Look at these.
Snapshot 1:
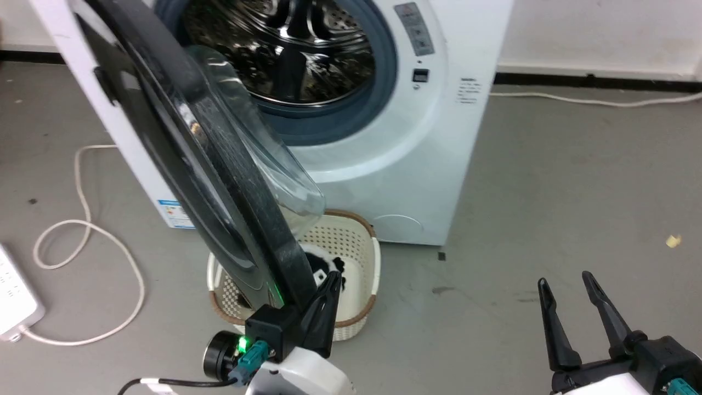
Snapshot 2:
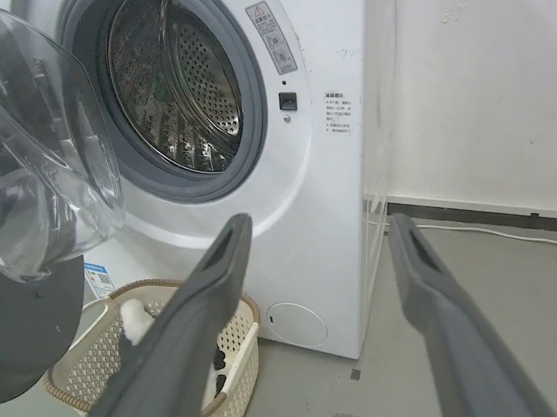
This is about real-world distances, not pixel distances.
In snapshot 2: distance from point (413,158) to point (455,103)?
approximately 177 millimeters
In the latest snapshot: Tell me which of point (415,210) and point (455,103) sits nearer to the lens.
point (455,103)
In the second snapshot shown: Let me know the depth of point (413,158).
approximately 921 millimeters
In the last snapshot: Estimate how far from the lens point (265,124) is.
approximately 461 millimeters
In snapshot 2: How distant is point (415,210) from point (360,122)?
approximately 680 millimeters
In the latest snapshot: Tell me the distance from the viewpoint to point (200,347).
approximately 77 millimeters
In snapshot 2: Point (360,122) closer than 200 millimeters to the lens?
no
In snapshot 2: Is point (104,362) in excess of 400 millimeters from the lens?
yes
